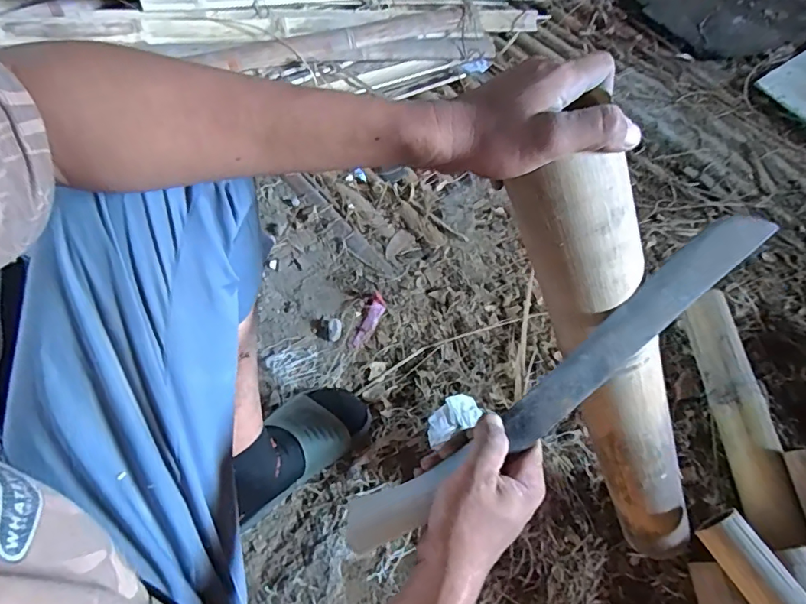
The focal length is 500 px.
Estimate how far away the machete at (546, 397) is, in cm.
39.4
